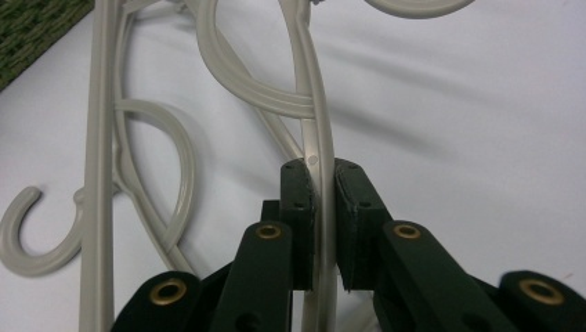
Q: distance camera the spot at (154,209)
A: 0.184 m.
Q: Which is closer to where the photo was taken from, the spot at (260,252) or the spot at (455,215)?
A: The spot at (260,252).
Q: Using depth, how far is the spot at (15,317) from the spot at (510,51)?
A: 0.341 m.
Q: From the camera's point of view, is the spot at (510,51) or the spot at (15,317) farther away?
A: The spot at (510,51).
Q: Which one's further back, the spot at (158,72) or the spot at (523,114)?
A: The spot at (158,72).
